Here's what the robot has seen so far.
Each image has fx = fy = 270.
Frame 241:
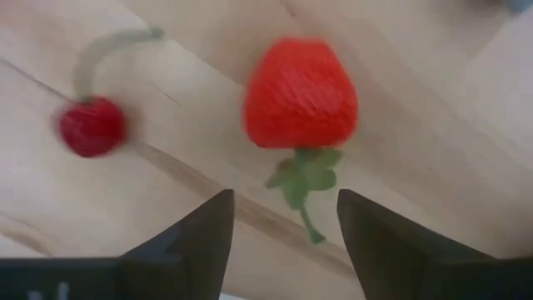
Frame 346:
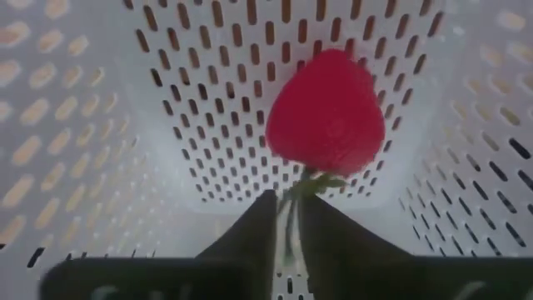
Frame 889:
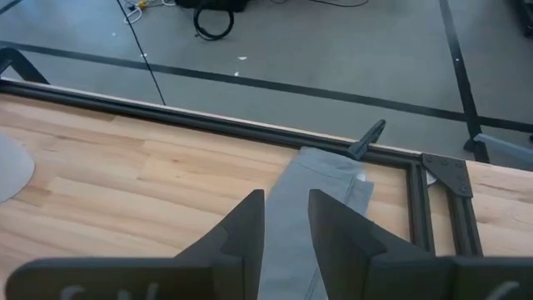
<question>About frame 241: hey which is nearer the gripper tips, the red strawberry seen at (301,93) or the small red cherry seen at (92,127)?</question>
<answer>The red strawberry</answer>
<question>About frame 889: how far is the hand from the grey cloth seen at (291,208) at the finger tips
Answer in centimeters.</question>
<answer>27.2 cm</answer>
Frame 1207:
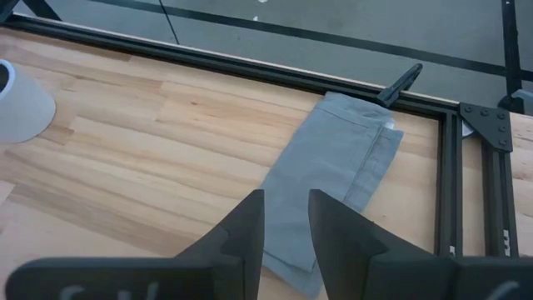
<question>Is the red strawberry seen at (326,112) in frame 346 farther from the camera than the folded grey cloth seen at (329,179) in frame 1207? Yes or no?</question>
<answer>No</answer>
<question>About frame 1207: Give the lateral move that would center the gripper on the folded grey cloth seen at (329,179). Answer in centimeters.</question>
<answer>7.2 cm to the right</answer>
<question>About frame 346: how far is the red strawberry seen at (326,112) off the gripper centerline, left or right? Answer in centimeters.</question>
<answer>1.4 cm to the right</answer>
